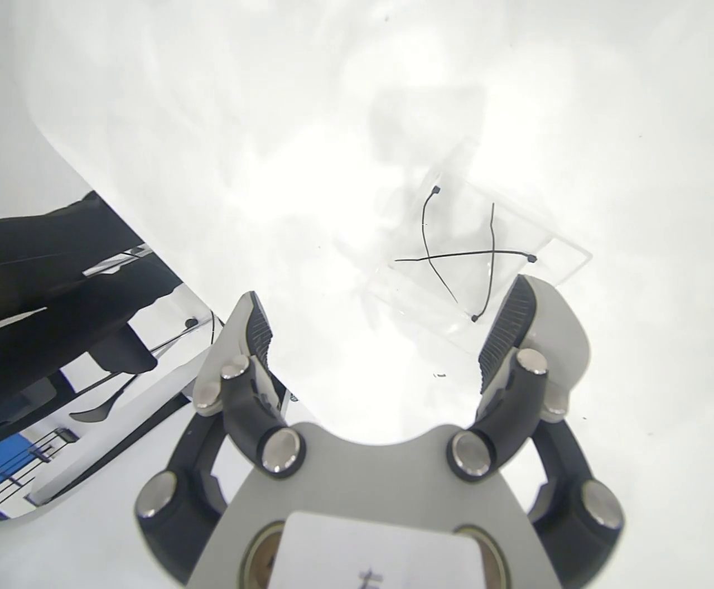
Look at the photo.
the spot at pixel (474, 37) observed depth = 5.1 inches
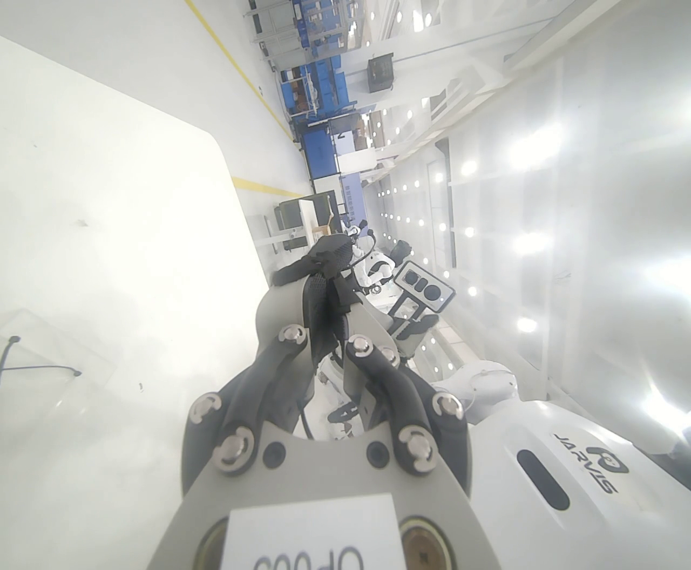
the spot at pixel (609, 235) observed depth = 126.4 inches
